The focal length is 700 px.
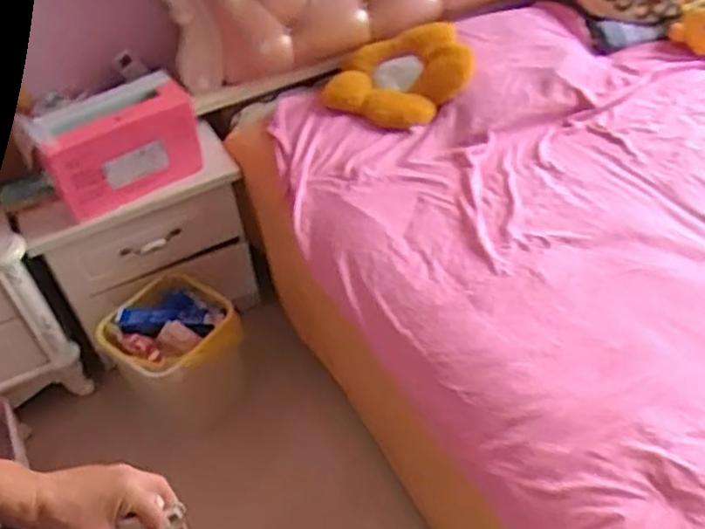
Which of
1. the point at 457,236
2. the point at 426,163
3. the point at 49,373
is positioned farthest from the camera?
the point at 49,373

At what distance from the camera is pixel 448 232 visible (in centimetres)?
132.8

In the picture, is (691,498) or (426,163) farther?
(426,163)

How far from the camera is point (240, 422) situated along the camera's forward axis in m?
1.778

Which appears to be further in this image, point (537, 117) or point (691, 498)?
point (537, 117)

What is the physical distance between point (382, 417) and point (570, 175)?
0.665 m

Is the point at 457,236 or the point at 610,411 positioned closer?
the point at 610,411

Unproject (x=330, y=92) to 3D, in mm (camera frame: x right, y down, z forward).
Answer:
(-54, -420, 1705)

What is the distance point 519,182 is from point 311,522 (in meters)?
0.922

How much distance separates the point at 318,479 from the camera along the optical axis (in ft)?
5.478

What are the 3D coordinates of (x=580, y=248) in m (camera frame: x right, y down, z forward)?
(0.419, -0.030, 1.279)

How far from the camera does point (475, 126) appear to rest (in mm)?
1522

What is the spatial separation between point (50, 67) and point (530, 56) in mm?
1146

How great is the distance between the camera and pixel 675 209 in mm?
1326

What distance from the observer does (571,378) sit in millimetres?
1049

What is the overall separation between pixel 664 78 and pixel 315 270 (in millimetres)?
953

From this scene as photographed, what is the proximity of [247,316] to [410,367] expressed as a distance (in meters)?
0.717

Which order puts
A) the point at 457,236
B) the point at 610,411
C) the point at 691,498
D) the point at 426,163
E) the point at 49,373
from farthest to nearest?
1. the point at 49,373
2. the point at 426,163
3. the point at 457,236
4. the point at 610,411
5. the point at 691,498

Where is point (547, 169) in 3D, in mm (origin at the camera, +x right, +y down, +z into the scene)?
(420, -204, 1502)

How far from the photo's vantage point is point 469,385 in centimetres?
108.5

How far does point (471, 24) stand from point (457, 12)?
101 millimetres

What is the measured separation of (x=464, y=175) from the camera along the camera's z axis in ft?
4.676

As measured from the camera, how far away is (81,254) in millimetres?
1524
